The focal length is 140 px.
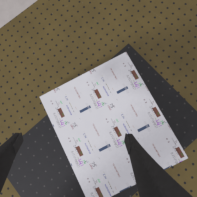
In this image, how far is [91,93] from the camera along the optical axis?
234 millimetres

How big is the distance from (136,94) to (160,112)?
45 mm

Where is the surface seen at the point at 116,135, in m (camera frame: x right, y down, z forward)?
(0.027, 0.058, 0.226)

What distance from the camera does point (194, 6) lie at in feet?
0.99

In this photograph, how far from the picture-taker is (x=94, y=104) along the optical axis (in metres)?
0.23

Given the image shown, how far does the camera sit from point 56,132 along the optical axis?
0.23 metres

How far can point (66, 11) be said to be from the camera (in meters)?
0.30

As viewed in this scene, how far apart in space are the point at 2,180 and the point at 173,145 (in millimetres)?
220

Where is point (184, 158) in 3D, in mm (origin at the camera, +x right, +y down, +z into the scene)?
(126, 88, 223)

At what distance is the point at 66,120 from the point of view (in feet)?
0.75

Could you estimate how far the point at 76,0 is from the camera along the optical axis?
305 millimetres

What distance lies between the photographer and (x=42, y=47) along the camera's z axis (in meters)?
0.29

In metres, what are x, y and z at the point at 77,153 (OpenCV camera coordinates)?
(-0.033, 0.086, 0.223)

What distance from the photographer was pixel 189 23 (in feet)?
0.98

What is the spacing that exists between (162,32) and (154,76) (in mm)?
90
